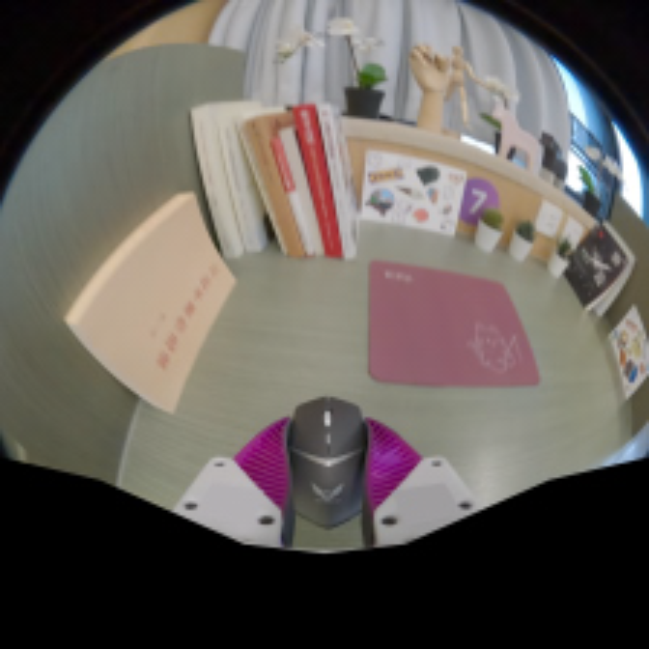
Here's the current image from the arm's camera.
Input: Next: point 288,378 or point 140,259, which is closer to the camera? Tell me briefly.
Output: Going with point 140,259.
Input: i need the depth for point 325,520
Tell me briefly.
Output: Approximately 10.5 cm.
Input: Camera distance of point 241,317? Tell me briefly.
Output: Close to 32.1 cm.
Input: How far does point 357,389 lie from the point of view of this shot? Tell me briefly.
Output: Estimated at 26.0 cm.
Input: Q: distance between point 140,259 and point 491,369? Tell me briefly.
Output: It comes to 42.2 cm.
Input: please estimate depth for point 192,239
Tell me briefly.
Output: Point 192,239 sits about 27.2 cm away.
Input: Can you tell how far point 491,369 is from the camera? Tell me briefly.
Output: 27.2 cm or so.
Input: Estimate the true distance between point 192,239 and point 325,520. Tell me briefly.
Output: 31.5 cm
